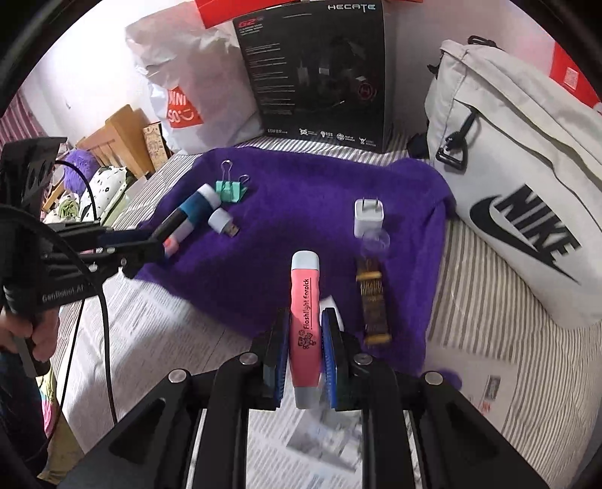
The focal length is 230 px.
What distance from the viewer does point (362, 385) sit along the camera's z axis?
69 millimetres

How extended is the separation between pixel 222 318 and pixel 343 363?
0.150 meters

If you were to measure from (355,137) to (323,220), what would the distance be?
6.22 inches

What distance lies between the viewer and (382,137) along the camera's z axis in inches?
11.24

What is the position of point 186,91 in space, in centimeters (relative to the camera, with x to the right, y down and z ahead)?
(-17.4, -23.9, 23.8)

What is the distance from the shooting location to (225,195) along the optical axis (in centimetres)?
28.5

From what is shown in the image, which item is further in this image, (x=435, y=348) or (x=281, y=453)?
(x=435, y=348)

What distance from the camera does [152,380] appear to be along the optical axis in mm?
176

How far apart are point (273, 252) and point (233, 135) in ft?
0.869

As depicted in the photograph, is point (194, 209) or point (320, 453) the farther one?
point (194, 209)

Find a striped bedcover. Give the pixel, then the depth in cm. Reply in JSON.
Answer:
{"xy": [485, 301], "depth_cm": 17.4}

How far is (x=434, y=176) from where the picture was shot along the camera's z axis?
8.10 inches

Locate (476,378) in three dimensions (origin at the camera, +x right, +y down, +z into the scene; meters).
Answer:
(0.143, 0.102, 0.135)

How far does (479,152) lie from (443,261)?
4.57 inches

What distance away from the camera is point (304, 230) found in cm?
24.5

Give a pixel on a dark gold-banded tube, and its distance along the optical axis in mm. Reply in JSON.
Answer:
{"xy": [373, 301], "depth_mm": 182}

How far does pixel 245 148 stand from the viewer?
0.982 feet

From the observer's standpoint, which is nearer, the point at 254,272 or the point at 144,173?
the point at 254,272

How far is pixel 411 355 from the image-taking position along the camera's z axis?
135 millimetres
